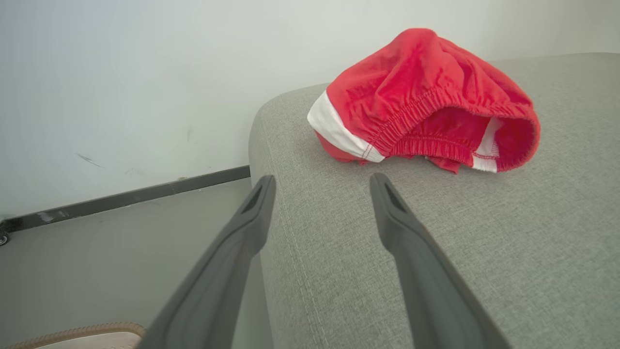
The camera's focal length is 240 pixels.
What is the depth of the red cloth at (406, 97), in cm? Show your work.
Real size ≈ 15.3 cm
Endpoints: (327, 89), (533, 110)
Apparent size = √((533 - 327)² + (110 - 89)²) = 207 px
Depth = focal length × real size / apparent size = 240 × 15.3 / 207 = 17.7 cm
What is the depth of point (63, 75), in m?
0.496
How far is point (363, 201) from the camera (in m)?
0.208
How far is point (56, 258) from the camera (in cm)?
59.8
